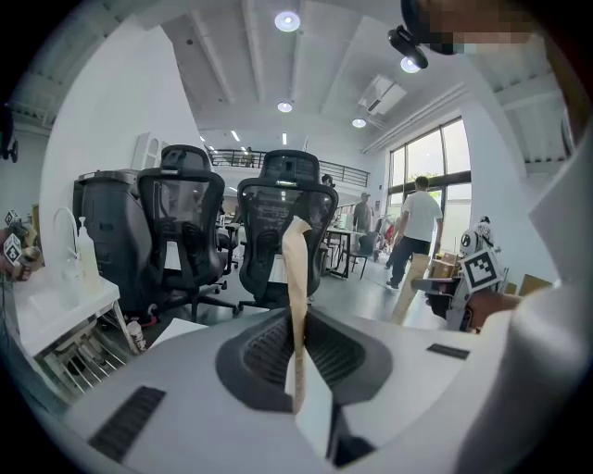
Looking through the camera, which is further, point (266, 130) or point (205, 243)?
point (266, 130)

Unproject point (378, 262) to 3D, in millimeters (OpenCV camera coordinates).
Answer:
(2172, 651, 3381)

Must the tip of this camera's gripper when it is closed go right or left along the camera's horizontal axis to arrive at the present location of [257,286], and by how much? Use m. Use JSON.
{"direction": "left", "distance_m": 0.226}

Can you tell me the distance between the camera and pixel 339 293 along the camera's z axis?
64.61 inches

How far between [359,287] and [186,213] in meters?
2.124

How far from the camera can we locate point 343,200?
584.4 centimetres

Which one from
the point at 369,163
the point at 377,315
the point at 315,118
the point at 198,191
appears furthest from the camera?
the point at 369,163

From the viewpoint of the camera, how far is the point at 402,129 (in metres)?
3.269

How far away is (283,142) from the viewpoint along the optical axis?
16.838 feet

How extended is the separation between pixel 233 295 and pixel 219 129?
6.633 metres

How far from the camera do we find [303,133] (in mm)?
5017

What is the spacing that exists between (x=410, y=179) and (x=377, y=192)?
4.615 ft

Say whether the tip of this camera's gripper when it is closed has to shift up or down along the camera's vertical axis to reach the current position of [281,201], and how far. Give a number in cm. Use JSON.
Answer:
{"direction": "up", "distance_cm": 23.5}

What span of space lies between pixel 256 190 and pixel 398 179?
18.492 ft

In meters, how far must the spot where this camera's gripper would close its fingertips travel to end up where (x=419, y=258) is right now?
0.331

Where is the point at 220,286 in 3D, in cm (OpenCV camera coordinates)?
(-57.5, 36.9, 95.3)

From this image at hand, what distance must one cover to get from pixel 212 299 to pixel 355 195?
6.260 meters

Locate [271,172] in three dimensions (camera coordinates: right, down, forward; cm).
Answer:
(-12.1, -32.1, 64.0)

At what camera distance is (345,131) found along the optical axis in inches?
194.48

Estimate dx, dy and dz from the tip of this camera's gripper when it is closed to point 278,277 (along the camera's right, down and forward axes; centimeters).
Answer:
(-10.5, 15.5, 61.0)

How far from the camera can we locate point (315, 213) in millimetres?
699

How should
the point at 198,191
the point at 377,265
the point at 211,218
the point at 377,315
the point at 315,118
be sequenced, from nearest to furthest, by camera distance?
the point at 198,191
the point at 211,218
the point at 377,315
the point at 377,265
the point at 315,118

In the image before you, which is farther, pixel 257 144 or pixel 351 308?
pixel 257 144

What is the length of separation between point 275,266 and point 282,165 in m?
0.495

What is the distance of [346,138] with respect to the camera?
5.065m

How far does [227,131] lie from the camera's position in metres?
4.667

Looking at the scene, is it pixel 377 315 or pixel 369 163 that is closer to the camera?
pixel 377 315
